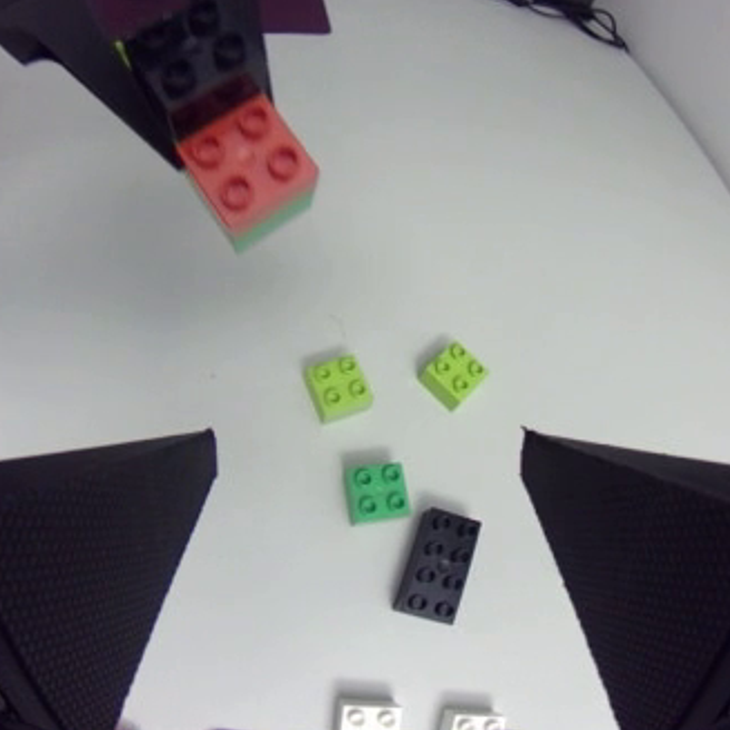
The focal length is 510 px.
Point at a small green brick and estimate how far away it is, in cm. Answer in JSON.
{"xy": [378, 498], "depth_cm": 26.6}
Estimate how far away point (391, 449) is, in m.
0.30
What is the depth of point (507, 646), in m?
0.25
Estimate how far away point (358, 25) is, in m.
0.56
